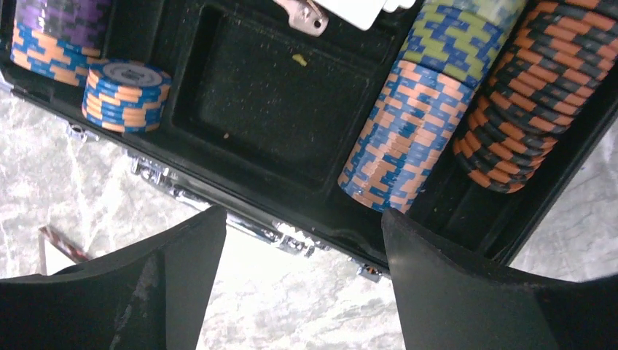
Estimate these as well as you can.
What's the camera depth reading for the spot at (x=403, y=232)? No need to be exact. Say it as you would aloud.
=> one hundred fourteen millimetres
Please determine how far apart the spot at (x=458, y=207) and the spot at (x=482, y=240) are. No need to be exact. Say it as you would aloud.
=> twenty-two millimetres
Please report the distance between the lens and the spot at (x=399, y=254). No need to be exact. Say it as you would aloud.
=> one hundred twenty millimetres
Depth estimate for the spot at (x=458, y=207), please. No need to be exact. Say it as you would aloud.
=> one hundred eighty-two millimetres
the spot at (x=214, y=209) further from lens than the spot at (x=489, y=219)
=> no
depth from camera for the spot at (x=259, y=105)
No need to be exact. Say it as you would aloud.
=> one hundred eighty-six millimetres
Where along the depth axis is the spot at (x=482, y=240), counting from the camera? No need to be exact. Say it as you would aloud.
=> one hundred sixty-nine millimetres
